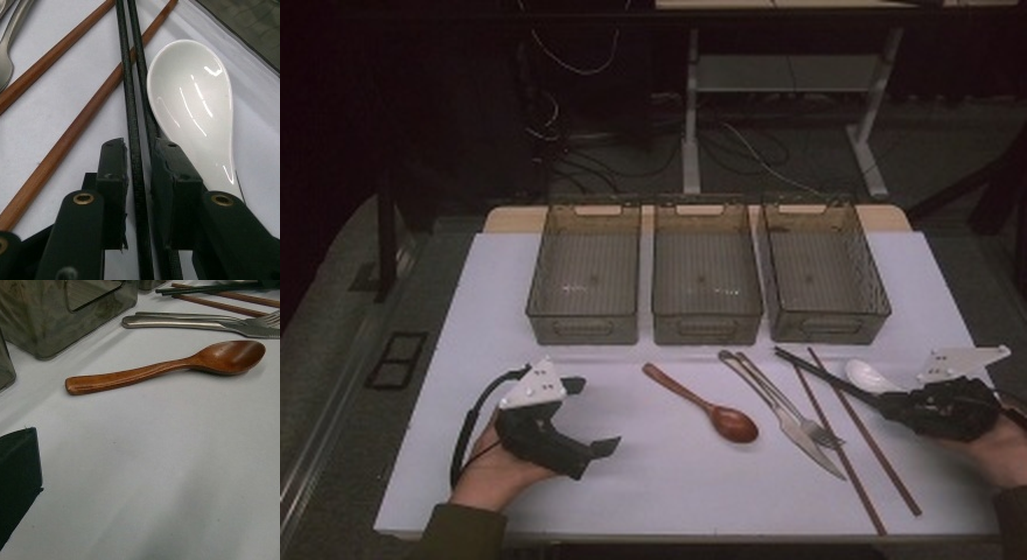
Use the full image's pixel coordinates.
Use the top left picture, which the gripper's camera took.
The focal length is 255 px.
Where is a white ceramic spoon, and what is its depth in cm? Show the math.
Location: (193, 99)
Edge pixels: (158, 125), (233, 117)
Apparent size = √((233 − 158)² + (125 − 117)²) = 75 px
Physical size ≈ 3.8 cm
Depth = focal length × physical size / apparent size = 255 × 3.8 / 75 = 12.9 cm
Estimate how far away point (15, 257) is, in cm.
5.2
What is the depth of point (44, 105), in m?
0.133
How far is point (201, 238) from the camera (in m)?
0.068
